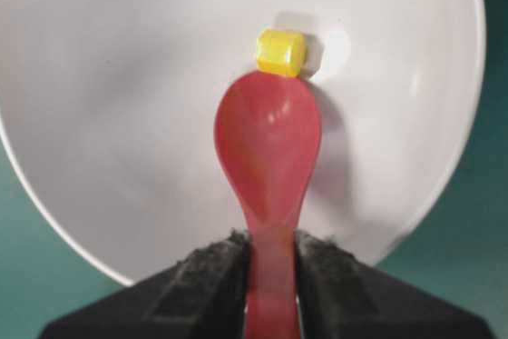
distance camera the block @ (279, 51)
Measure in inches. ~7.9 inches.
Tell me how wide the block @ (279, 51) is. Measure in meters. ~0.019 meters.
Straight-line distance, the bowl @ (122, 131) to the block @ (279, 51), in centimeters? ~6.4 centimeters.
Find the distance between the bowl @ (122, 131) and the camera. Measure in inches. ~8.5 inches.
